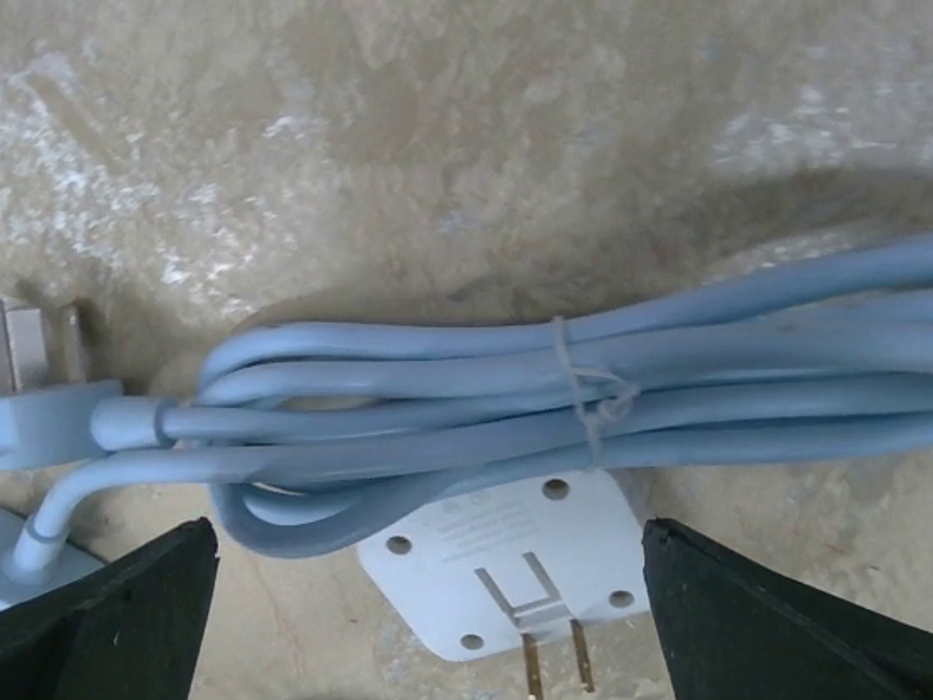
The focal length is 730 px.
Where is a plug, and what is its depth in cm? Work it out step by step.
Position in the image: (14, 427)
Edges: (32, 308), (32, 467)
Apparent span = 467 - 308 = 159 px
Actual span ≈ 3.3 cm
Distance = focal length · actual span / apparent span = 730 · 3.3 / 159 = 15.2 cm
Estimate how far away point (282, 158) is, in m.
0.142
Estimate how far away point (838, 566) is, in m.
0.179
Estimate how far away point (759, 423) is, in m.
0.142
